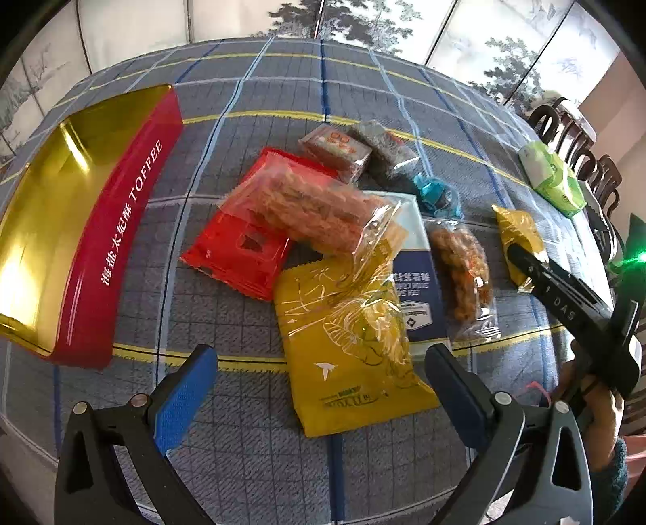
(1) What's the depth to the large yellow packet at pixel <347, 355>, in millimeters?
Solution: 112
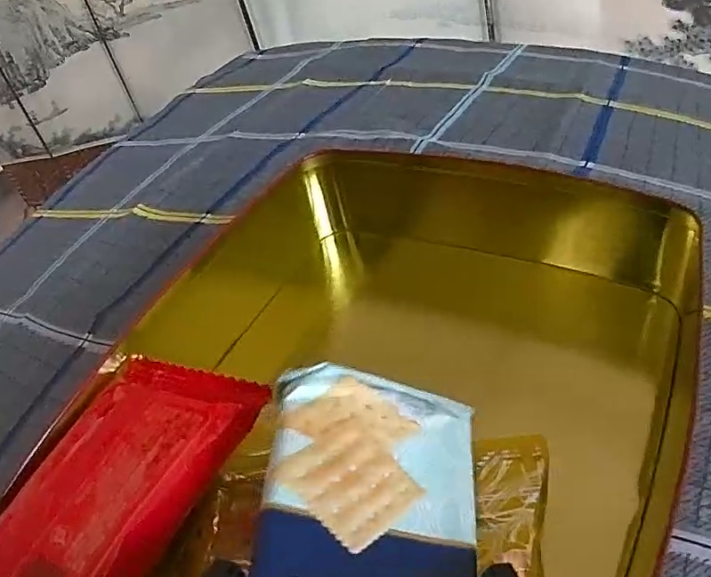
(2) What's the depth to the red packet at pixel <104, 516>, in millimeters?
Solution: 122
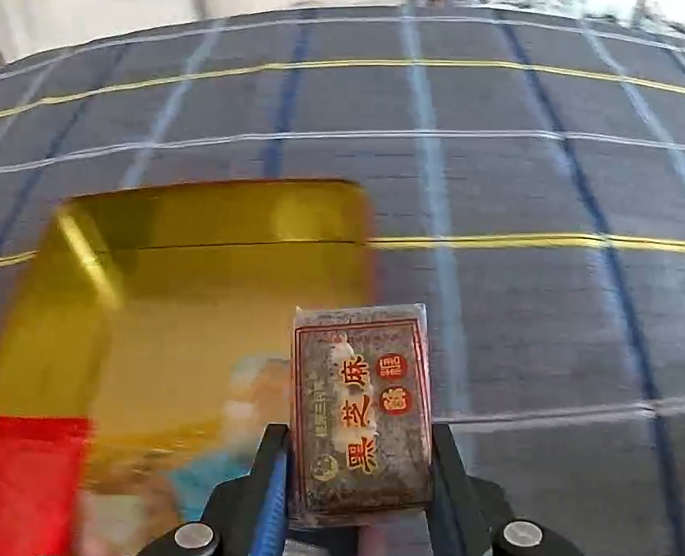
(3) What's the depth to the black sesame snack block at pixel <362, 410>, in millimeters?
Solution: 109
